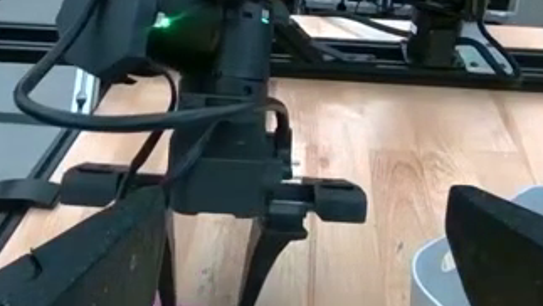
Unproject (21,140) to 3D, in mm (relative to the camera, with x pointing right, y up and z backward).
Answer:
(-933, 48, -1987)

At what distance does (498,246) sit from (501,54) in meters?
0.57

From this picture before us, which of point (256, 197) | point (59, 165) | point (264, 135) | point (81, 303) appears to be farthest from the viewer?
point (59, 165)

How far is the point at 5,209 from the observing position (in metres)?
0.43

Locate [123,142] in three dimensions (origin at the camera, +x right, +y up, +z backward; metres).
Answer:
(-0.142, 0.011, -0.515)

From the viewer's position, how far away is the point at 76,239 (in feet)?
0.26

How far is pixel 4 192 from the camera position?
0.44 metres

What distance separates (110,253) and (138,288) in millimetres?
15

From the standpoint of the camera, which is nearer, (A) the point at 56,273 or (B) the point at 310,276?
(A) the point at 56,273

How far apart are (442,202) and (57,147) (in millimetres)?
348

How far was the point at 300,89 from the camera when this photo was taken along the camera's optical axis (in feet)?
1.96

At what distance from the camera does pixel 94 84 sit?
559mm

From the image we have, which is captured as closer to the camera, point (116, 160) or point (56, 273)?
point (56, 273)

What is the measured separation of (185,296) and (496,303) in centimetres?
30.6

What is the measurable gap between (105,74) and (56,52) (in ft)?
0.09

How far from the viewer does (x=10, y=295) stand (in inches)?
2.49

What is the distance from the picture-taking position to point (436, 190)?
466mm

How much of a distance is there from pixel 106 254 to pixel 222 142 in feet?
0.69

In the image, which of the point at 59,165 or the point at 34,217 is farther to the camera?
the point at 59,165

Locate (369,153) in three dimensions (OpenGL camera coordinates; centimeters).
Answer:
(8.9, 0.0, -50.6)

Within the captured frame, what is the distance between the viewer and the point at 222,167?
0.882 feet

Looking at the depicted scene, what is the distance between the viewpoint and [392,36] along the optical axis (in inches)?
26.59

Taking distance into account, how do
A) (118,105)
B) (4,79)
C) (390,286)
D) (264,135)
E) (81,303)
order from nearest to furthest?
1. (81,303)
2. (264,135)
3. (390,286)
4. (118,105)
5. (4,79)
